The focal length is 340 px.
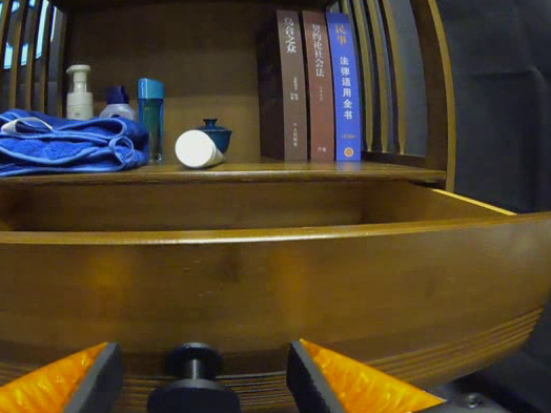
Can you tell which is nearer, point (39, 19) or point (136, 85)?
point (39, 19)

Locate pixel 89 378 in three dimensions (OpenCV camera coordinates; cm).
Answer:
(-6.4, 7.3, 9.7)

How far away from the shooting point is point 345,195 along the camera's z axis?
425 millimetres

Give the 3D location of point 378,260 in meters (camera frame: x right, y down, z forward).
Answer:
(0.049, 0.028, 0.156)

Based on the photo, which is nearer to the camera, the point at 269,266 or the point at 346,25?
the point at 269,266

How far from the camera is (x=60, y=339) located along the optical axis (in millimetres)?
129

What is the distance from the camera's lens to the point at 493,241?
0.175 meters

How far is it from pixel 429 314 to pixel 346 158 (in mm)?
366

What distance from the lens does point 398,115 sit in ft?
1.391

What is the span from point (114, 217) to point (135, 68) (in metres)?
0.384

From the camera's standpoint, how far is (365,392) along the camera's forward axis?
100 mm

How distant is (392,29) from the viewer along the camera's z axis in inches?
15.83

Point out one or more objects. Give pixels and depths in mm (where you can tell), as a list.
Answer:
- countertop [262,173]: 299 mm
- folded blue towel [60,144]: 283 mm
- drawer knob [194,393]

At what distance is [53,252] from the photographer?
0.122 meters

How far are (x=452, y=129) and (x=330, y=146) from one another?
0.685ft

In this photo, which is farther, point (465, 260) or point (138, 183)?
point (138, 183)

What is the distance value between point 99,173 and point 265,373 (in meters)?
0.235

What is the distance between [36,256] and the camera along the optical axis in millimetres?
121
